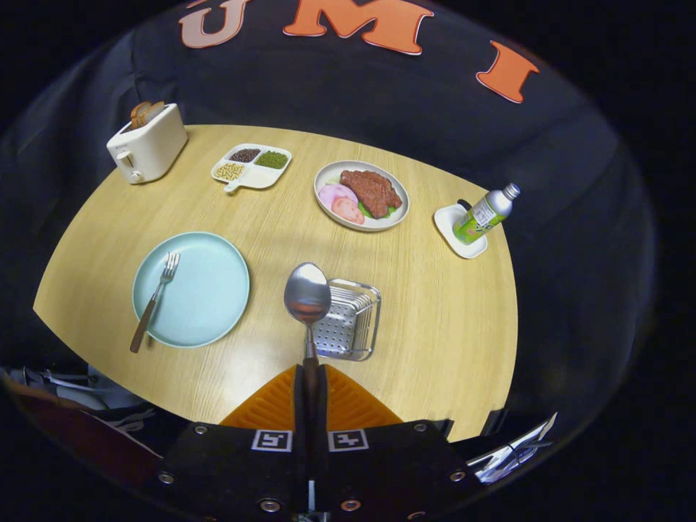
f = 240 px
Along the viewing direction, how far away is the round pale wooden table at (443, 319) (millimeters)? 384 millimeters
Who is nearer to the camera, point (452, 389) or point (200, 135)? point (452, 389)
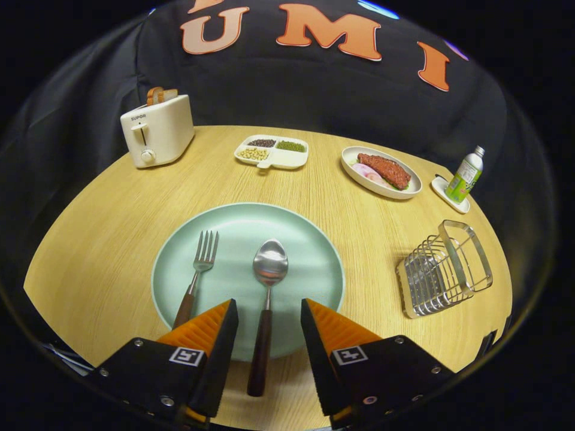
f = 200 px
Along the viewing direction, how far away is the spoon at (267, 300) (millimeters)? 176 millimeters
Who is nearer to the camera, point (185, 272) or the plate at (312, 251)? point (185, 272)
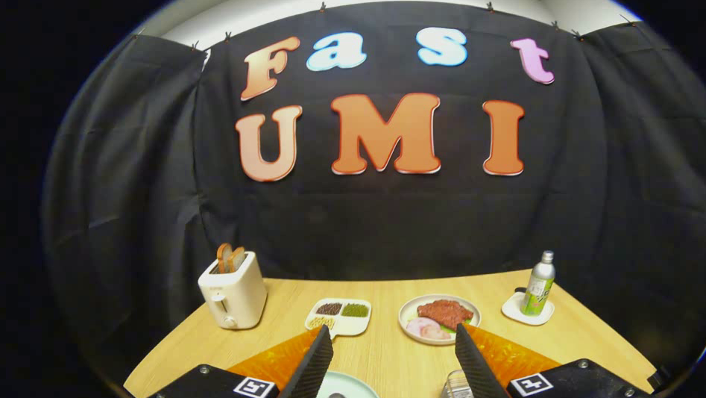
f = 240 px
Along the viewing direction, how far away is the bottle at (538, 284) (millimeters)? 376 millimeters
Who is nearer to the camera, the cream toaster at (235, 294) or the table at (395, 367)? the table
